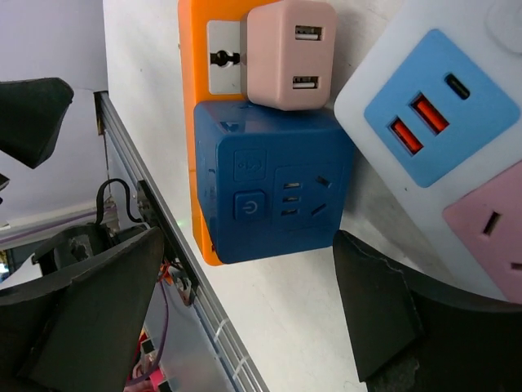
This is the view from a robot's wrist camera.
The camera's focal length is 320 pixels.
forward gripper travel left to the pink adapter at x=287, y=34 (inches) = 1.6
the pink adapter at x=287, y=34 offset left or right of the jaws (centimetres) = 1.6 right
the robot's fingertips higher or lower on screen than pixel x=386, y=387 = higher
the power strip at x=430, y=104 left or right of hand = right
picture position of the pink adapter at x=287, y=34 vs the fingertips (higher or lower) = higher
